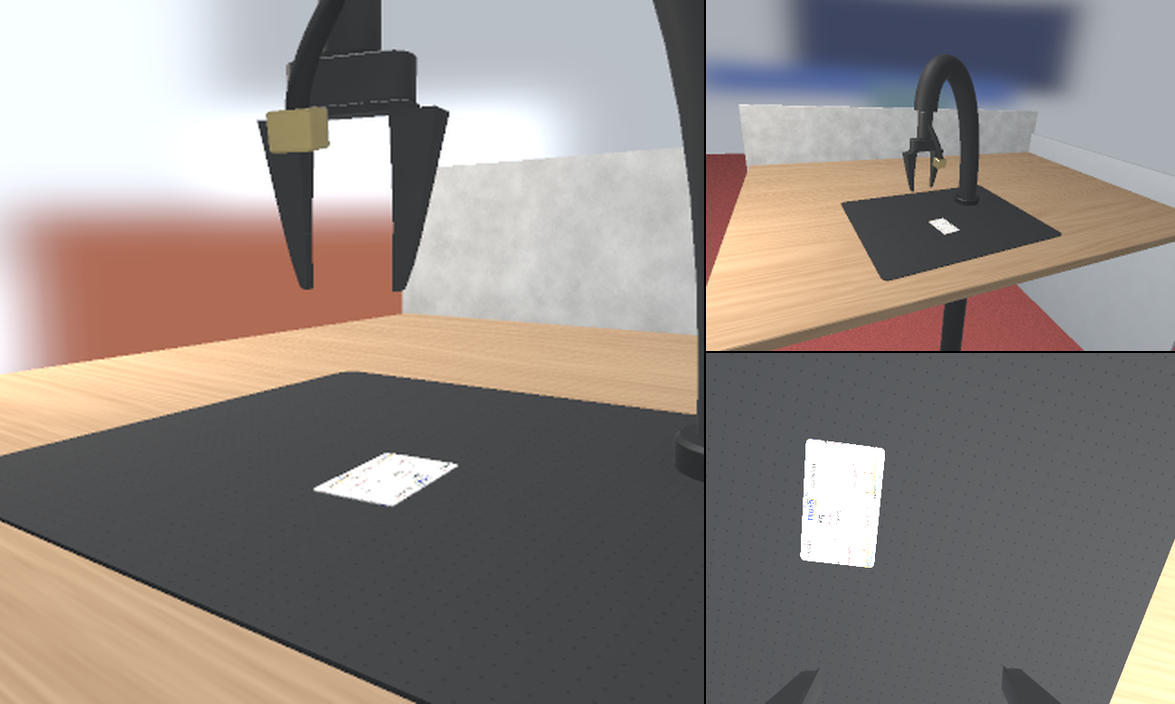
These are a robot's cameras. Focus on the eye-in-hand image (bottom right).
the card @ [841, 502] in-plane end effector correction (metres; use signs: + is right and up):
(-0.050, 0.054)
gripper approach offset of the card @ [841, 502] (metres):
0.109
